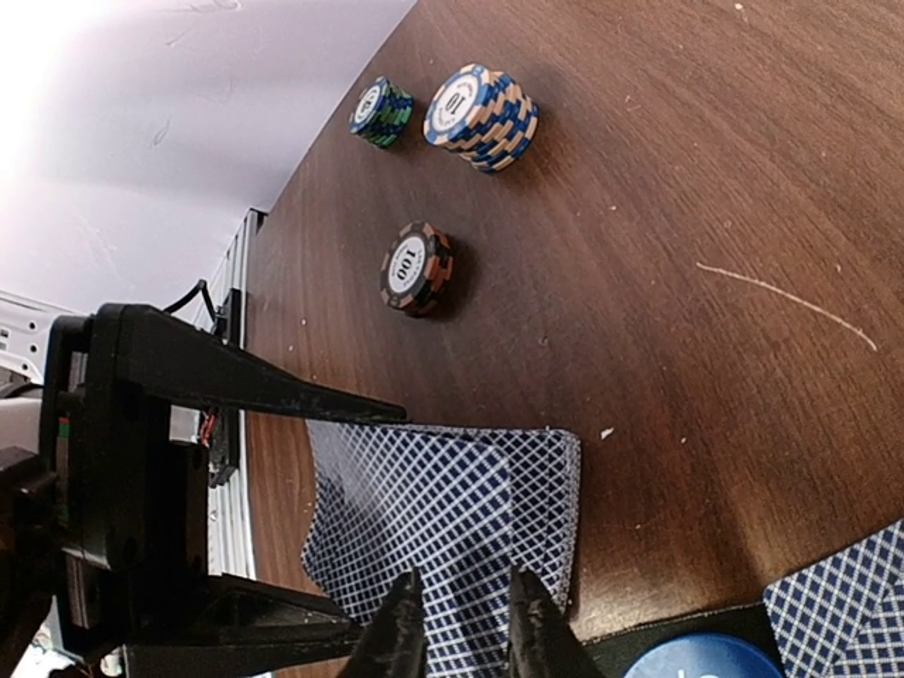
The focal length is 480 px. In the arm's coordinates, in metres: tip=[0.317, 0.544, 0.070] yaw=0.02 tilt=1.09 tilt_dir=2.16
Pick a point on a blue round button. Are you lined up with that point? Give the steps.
Blue round button: pixel (704, 656)
Going straight down, the gripper lands at: (589, 573)
Offset right in the image: about 0.036 m
Offset up in the image: about -0.023 m
Image right, in the arm's axes = (cos(yaw), sin(yaw)) = (cos(0.02), sin(0.02)) = (1.000, 0.020)
Image up, in the arm's axes = (-sin(yaw), cos(yaw)) = (-0.020, 1.000)
Move = offset right * image right + offset up * image up = 0.036 * (1.000, 0.020) + (-0.023) * (-0.020, 1.000) = (0.036, -0.022) m
Goal = tip + move = (0.317, 0.544) + (0.036, -0.022) = (0.353, 0.522) m
Length of the move = sqrt(0.036^2 + (-0.022)^2) = 0.042 m
Lined up (within 0.02 m)? 0.042 >= 0.02, so no
